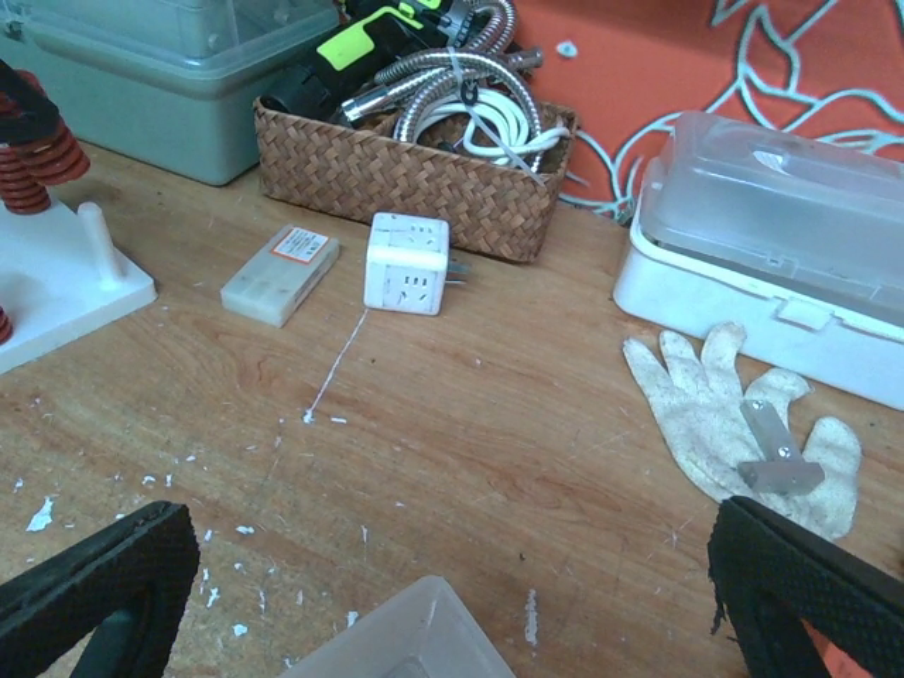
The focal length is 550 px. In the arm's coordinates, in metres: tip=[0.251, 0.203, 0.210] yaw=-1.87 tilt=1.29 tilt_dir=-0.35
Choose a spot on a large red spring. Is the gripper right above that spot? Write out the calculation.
Large red spring: pixel (51, 161)
Spot straight below the gripper: below the image
Offset right in the image ≈ -0.204 m
Offset up in the image ≈ 0.221 m
Image right, in the arm's axes = (cos(yaw), sin(yaw)) = (cos(-1.87), sin(-1.87)) = (-0.295, -0.956)
Image up, in the arm's axes = (-sin(yaw), cos(yaw)) = (0.956, -0.295)
Move = offset right * image right + offset up * image up = -0.204 * (-0.295, -0.956) + 0.221 * (0.956, -0.295) = (0.271, 0.130) m
New position = tip + move = (0.251, 0.203) + (0.271, 0.130) = (0.522, 0.333) m
Distance to move = sqrt(0.271^2 + 0.130^2) = 0.301 m
Lined up (within 0.02 m)? 0.301 >= 0.02, so no
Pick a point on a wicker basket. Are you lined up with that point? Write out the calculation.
Wicker basket: pixel (346, 173)
Spot straight below the gripper: below the image
Offset right in the image ≈ -0.070 m
Offset up in the image ≈ 0.377 m
Image right, in the arm's axes = (cos(yaw), sin(yaw)) = (cos(-1.87), sin(-1.87)) = (-0.295, -0.956)
Image up, in the arm's axes = (-sin(yaw), cos(yaw)) = (0.956, -0.295)
Move = offset right * image right + offset up * image up = -0.070 * (-0.295, -0.956) + 0.377 * (0.956, -0.295) = (0.381, -0.044) m
New position = tip + move = (0.251, 0.203) + (0.381, -0.044) = (0.632, 0.159) m
Distance to move = sqrt(0.381^2 + (-0.044)^2) = 0.384 m
Lined up (within 0.02 m)? 0.384 >= 0.02, so no
